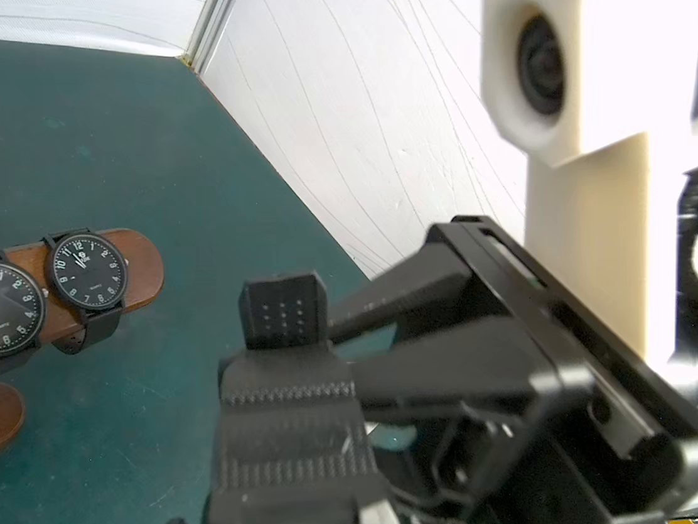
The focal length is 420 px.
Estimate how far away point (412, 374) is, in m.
0.105
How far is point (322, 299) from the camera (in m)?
0.104
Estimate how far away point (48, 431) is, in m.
0.309
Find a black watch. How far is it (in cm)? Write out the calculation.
Position in the image: (84, 265)
Endpoints: (55, 294), (126, 285)
Size in the image = sqrt((126 - 55)^2 + (294 - 285)^2) = 72 px
Actual size: about 3.5 cm
Depth = focal length * actual size / size in the image = 420 * 3.5 / 72 = 20.4 cm
